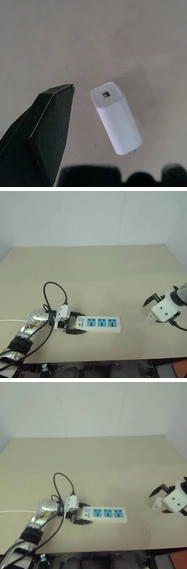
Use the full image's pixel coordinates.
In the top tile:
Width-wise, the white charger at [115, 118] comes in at 0.8 inches.
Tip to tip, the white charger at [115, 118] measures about 2.1 inches.
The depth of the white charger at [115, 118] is 4.9 inches.
